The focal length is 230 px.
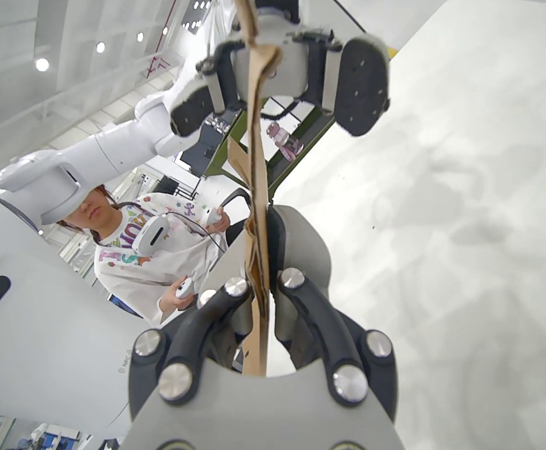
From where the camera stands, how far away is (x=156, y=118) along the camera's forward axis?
44.3 centimetres

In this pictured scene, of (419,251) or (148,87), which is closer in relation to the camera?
(419,251)

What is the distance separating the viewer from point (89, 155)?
449 mm

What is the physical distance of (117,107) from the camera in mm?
5514

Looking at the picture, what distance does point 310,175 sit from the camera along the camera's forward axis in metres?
0.563

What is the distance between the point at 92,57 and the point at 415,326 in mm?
6956

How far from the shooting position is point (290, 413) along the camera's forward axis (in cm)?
5.5

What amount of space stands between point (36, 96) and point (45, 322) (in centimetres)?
604.6

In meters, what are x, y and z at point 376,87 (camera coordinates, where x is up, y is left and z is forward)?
(0.080, -0.060, 0.129)

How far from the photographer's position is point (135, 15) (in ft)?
15.912

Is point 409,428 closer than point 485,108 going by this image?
Yes

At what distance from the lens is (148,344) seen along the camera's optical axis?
71 millimetres

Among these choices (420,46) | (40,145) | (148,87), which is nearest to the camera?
(420,46)

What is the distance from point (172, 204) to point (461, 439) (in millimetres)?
988

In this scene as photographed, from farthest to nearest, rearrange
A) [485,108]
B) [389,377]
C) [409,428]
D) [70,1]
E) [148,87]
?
1. [148,87]
2. [70,1]
3. [485,108]
4. [409,428]
5. [389,377]

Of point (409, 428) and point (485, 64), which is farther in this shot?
point (485, 64)

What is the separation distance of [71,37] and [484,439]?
21.414 ft

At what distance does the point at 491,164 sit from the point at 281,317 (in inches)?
10.89

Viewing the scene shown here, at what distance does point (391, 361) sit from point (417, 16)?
7.231 feet

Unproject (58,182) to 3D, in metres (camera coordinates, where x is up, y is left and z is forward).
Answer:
(0.082, 0.420, 0.432)

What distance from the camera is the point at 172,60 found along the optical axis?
20.802 ft

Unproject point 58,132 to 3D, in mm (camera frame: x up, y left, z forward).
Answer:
(2000, 4670, 4732)

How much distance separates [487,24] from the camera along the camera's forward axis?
0.284 meters
